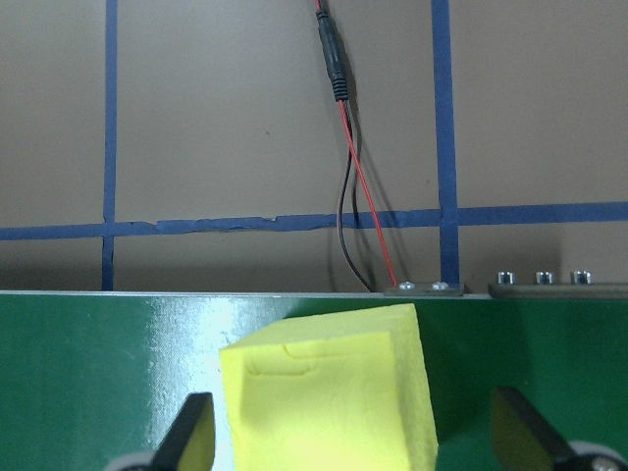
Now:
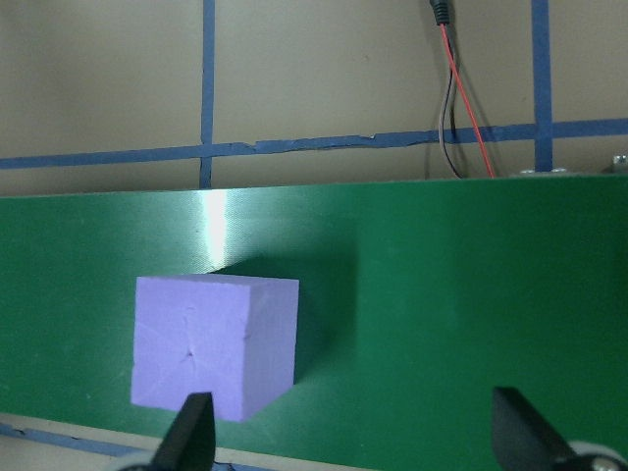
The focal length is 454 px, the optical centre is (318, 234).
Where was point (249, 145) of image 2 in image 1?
[151, 225]
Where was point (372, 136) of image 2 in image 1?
[274, 219]
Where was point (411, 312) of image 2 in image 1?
hidden
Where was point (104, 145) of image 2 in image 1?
[9, 220]
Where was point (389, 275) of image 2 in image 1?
hidden
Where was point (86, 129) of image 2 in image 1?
out of view
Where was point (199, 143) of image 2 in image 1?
[102, 221]
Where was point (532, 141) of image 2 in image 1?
[437, 228]
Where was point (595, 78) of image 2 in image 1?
[501, 161]
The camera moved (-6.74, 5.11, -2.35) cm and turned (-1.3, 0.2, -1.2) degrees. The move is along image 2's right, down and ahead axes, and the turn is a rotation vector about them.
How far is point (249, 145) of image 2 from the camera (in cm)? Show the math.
Same point in image 1: (151, 225)
Lens distortion: small
Without the rotation = (151, 225) rotated by (1.3, -0.2, 1.2) degrees = (149, 211)
Disparity in x = 149 − 249 = -100 px
Pixels from centre = 149 − 318 = -169 px
Depth = (focal length × move right − pixels from centre × move ahead) / disparity = (454 × (-6.74) − (-169) × (-2.35)) / (-100) = (-3059.96 − 397.15) / (-100) = -3457.11 / (-100) = 34.6 cm
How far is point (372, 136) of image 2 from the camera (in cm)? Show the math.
Same point in image 1: (274, 219)
Lens distortion: small
Without the rotation = (274, 219) rotated by (1.3, -0.2, 1.2) degrees = (273, 208)
Disparity in x = 273 − 372 = -99 px
Pixels from centre = 273 − 318 = -45 px
Depth = (focal length × move right − pixels from centre × move ahead) / disparity = (454 × (-6.74) − (-45) × (-2.35)) / (-99) = (-3059.96 − 105.75) / (-99) = -3165.71 / (-99) = 32.0 cm
